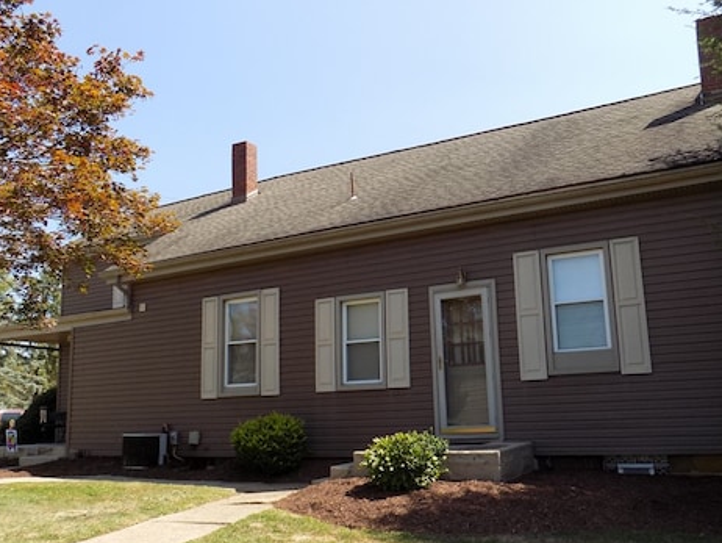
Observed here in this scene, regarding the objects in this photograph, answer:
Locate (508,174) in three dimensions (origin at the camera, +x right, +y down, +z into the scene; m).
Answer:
(2.29, -1.50, 10.35)

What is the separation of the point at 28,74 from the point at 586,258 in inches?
282

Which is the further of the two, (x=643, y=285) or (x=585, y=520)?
(x=643, y=285)

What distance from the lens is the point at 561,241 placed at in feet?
30.2

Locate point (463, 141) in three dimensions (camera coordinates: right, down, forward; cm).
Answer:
(203, -257, 1328)

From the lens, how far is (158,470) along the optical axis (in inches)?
450

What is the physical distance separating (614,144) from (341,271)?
462cm

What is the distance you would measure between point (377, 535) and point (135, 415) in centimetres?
817

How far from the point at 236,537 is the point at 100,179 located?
4.46 metres

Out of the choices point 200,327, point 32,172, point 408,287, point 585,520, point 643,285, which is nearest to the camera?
point 585,520

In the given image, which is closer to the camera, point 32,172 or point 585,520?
point 585,520

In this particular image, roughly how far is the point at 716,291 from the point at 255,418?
7.07 metres

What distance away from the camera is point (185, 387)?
12.1m

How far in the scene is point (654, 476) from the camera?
7894 mm

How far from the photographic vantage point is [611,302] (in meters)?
8.72

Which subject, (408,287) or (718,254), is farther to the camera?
(408,287)

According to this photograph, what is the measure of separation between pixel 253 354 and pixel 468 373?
399 cm

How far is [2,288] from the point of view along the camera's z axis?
30.7 ft

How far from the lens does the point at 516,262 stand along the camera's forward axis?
9.43 meters

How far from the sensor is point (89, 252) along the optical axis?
8.62 meters

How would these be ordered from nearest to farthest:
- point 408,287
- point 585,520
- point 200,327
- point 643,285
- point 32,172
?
point 585,520, point 32,172, point 643,285, point 408,287, point 200,327

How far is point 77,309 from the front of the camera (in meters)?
14.8

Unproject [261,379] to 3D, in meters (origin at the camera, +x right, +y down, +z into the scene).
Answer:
(-1.69, 1.84, 11.27)
